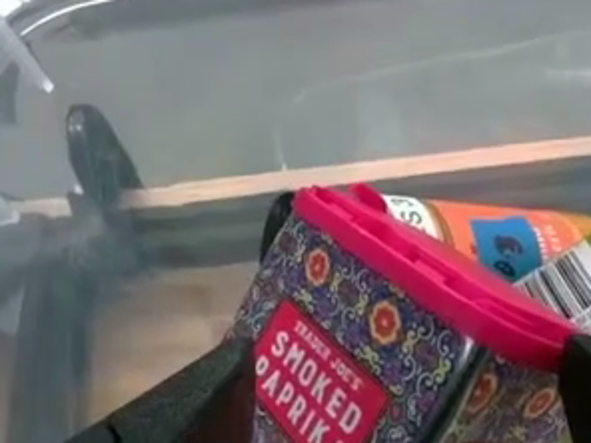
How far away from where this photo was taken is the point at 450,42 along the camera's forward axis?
169 millimetres

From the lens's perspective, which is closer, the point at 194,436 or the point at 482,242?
the point at 194,436

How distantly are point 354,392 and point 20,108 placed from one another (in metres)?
0.094

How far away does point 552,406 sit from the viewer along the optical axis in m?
0.115

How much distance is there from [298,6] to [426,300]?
0.256ft

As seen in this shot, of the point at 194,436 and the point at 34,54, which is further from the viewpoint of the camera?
the point at 34,54

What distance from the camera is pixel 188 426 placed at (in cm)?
7.4

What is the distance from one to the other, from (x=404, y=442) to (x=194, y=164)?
11.5cm

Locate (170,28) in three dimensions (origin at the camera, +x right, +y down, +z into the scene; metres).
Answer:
(-0.027, -0.043, 0.149)

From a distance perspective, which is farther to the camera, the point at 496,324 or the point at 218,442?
the point at 496,324

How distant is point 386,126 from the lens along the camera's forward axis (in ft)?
0.635

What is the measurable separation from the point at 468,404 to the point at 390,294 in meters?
0.026

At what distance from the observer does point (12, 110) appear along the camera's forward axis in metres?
0.145

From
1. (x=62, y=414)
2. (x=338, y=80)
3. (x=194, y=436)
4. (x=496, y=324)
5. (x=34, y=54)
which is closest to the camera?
(x=194, y=436)

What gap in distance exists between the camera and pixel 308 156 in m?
0.201

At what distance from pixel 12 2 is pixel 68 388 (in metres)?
0.156

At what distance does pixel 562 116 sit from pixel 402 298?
10.8 centimetres

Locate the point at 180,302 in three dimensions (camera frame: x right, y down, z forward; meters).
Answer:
(-0.045, 0.032, 0.260)

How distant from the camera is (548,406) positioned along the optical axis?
11.5cm

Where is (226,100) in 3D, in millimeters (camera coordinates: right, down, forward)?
(-18, -32, 176)

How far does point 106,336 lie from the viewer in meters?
0.259

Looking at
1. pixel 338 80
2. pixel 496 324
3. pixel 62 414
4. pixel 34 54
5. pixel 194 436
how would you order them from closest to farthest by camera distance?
pixel 194 436, pixel 496 324, pixel 34 54, pixel 338 80, pixel 62 414

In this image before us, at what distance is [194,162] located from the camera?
0.650 feet
